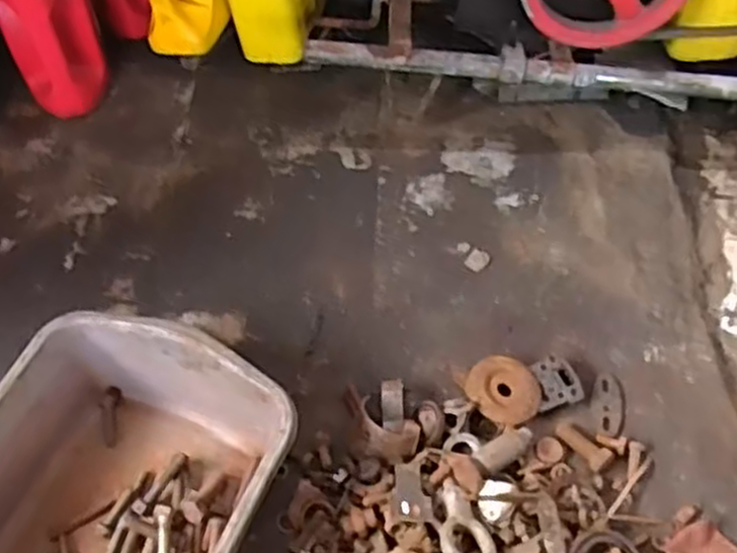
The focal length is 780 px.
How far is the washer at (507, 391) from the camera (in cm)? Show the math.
Opposite edges: (463, 390), (541, 390)
True span ≈ 7.7 cm
Apparent span = 541 - 463 = 78 px
Depth = focal length · true span / apparent span = 780 · 7.7 / 78 = 77.0 cm
